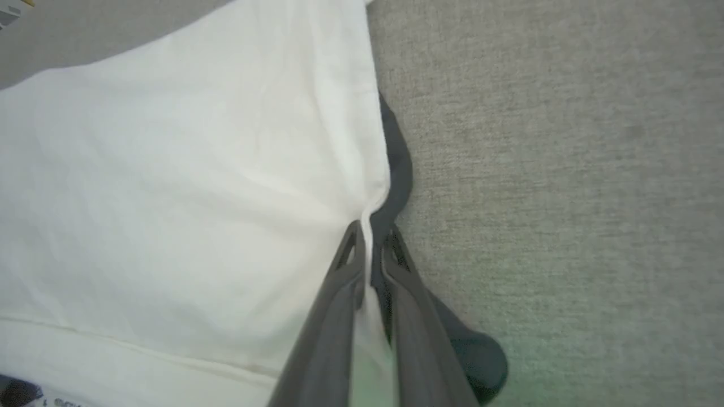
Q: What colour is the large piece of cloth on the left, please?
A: The large piece of cloth is white.
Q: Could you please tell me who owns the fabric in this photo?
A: I'm afraid the photo can't show who owns the fabric.
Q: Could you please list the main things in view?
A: White cloth, dark object, gripper fingers, grey surface.
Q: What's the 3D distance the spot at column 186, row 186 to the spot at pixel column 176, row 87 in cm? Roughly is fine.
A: 6
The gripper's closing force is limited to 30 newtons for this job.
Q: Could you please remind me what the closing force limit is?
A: The closing force limit is 30 newtons.
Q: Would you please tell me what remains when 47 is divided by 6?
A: The remainder is 5, since 6 times 7 is 42.
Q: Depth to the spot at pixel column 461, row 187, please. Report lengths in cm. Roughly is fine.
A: 10
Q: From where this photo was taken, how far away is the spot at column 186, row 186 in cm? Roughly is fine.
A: 14
